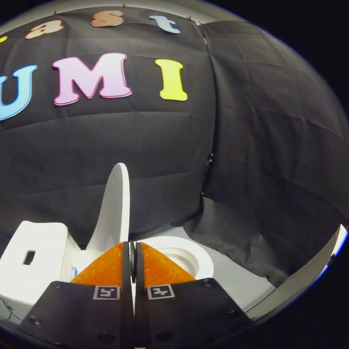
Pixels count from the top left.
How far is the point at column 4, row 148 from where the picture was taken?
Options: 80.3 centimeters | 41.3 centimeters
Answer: 41.3 centimeters
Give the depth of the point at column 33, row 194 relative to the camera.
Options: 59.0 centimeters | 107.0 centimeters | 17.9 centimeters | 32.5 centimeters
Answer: 59.0 centimeters
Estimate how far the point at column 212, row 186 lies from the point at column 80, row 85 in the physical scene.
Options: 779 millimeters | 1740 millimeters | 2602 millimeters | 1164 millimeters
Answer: 1164 millimeters
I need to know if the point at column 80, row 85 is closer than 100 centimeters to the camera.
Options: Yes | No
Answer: Yes
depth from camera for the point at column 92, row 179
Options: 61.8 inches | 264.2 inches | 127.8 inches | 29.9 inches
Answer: 29.9 inches
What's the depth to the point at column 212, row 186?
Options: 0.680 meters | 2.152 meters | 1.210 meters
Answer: 1.210 meters
